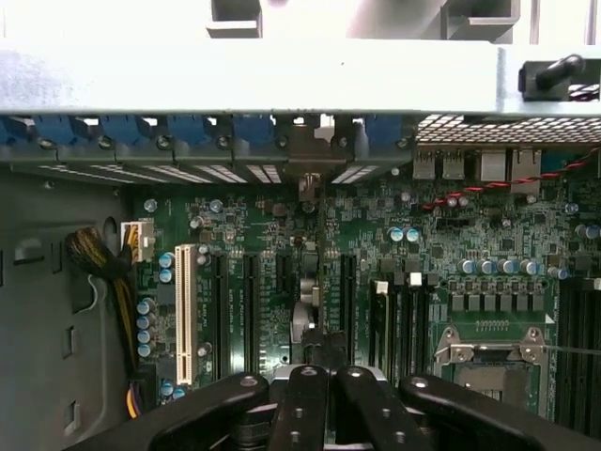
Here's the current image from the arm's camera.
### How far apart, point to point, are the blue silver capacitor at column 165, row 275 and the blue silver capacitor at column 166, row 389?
73 millimetres

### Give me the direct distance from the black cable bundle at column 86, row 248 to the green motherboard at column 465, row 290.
220 millimetres

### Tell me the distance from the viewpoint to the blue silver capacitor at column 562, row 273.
233 millimetres

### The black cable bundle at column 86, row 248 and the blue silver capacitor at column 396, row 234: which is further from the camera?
the blue silver capacitor

